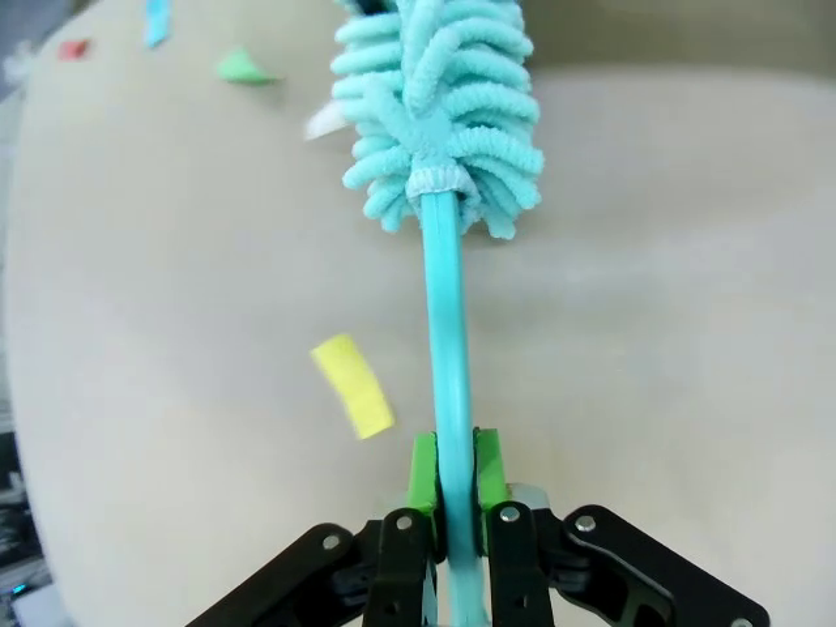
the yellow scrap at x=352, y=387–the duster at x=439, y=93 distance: 15.0 centimetres
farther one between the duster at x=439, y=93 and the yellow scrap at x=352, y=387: the yellow scrap
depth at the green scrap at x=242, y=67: 24.0 centimetres
